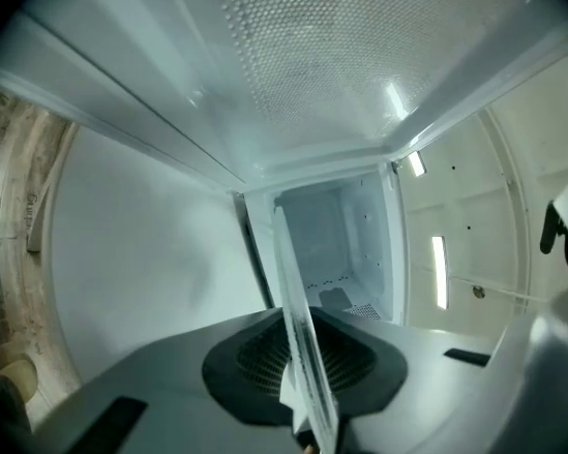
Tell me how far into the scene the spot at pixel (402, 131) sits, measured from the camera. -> 109 mm
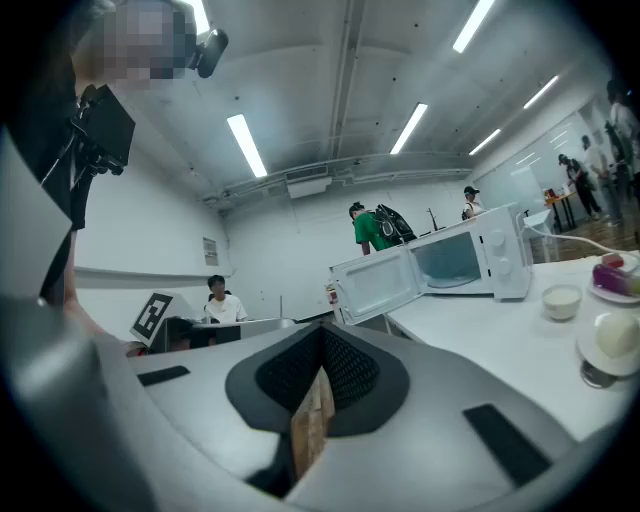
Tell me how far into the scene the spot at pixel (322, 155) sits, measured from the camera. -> 2901 mm
